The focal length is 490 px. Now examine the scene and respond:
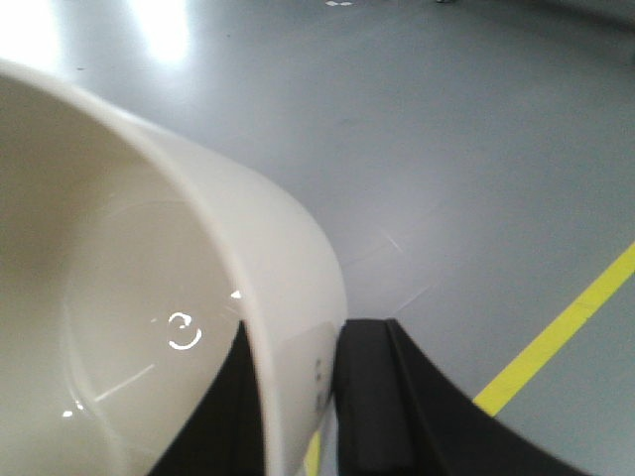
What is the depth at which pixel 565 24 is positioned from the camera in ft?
7.959

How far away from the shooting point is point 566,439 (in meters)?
1.032

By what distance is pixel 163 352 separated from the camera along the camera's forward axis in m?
0.167

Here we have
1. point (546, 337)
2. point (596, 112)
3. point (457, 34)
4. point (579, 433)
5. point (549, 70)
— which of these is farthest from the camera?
point (457, 34)

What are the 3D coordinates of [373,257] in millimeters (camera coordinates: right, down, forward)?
(163, 104, 1409)

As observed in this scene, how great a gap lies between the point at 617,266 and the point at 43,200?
1.507 metres

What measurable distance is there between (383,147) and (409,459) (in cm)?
174.1

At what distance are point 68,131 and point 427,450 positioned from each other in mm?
124

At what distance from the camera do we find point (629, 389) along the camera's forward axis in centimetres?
110.8

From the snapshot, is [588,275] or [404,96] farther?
[404,96]

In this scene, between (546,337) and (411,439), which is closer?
(411,439)

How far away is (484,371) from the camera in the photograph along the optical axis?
115.1 cm

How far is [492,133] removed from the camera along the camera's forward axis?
1816mm

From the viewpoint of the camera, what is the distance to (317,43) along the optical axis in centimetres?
238.9

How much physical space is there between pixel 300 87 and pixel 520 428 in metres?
1.551

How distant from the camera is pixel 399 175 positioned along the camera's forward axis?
5.462 feet

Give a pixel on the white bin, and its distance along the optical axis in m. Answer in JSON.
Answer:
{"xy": [120, 249], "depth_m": 0.165}

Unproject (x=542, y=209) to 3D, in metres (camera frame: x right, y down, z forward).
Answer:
(0.695, -0.035, 1.525)
